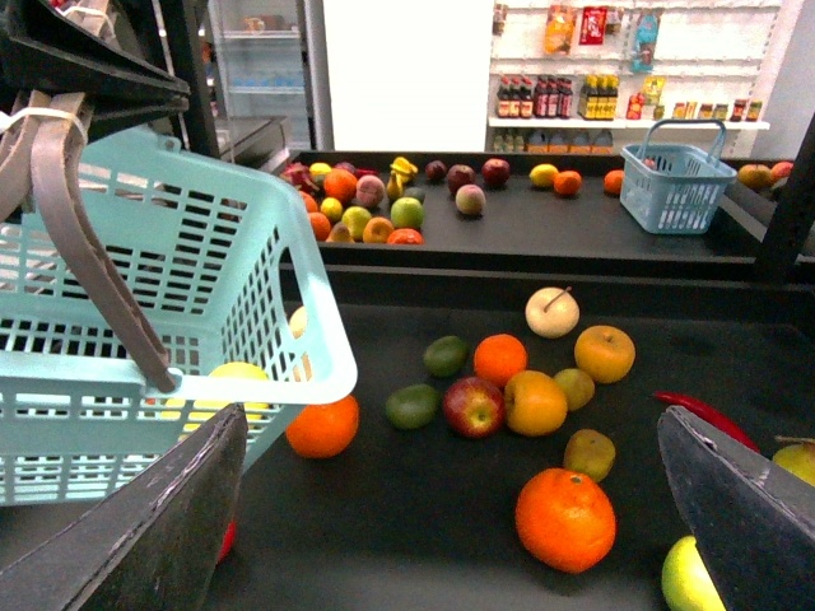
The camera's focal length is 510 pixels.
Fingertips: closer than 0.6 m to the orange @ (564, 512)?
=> yes
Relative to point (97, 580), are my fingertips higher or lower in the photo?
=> higher
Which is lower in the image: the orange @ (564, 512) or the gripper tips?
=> the orange @ (564, 512)
